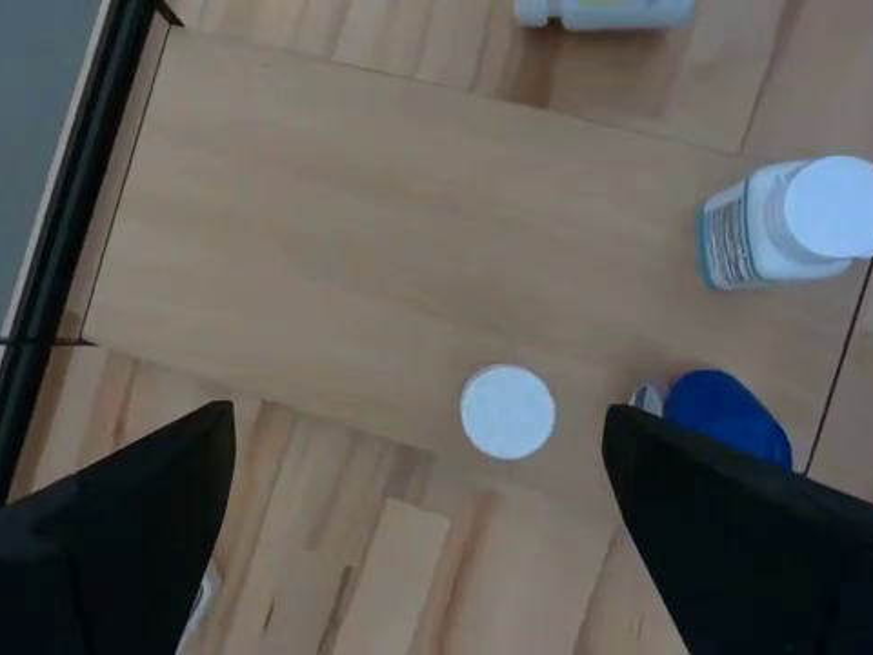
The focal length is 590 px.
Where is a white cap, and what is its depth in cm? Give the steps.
Position in the image: (506, 403)
Edges: (507, 366), (507, 459)
Apparent span = 459 - 366 = 93 px
Physical span ≈ 3.8 cm
Distance from the camera = focal length × physical span / apparent span = 590 × 3.8 / 93 = 24.1 cm
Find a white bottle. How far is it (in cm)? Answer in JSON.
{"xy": [804, 217], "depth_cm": 22.1}
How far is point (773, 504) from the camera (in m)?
0.069
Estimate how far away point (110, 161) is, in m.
0.399
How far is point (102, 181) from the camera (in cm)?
39.9
